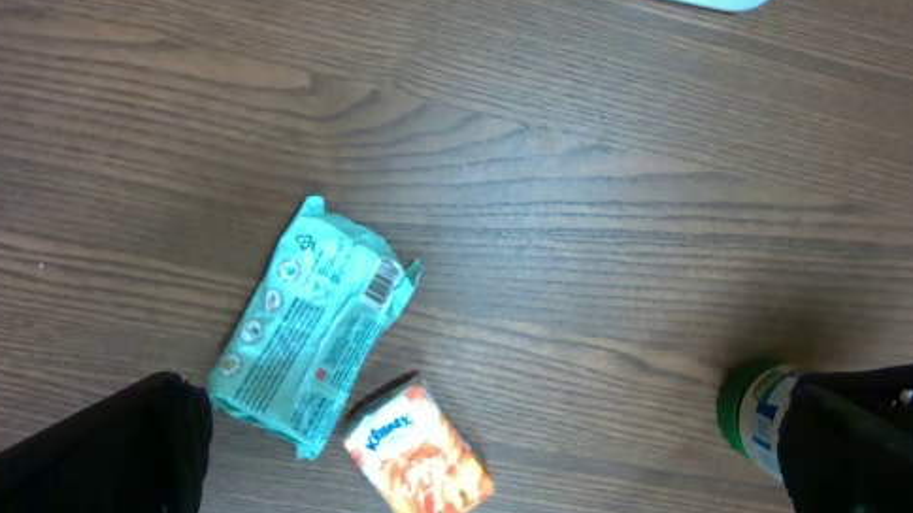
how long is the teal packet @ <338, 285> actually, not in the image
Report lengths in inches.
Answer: 4.5 inches
